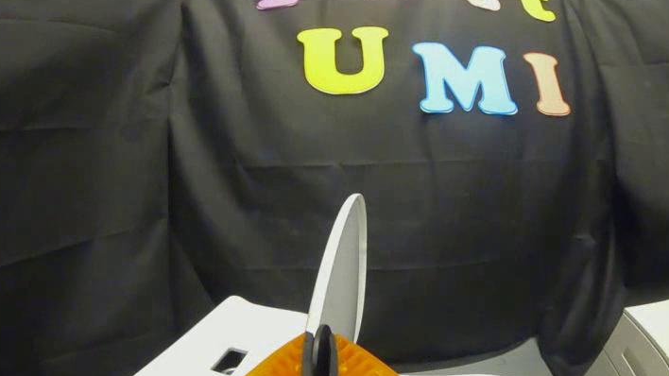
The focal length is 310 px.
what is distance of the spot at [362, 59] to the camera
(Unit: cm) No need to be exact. 110cm
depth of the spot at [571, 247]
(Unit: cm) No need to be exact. 102cm
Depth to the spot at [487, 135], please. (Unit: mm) 1044mm
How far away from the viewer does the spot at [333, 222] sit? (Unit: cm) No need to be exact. 111cm
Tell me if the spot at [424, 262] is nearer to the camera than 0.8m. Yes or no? no
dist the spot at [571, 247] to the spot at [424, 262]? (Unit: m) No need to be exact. 0.69m
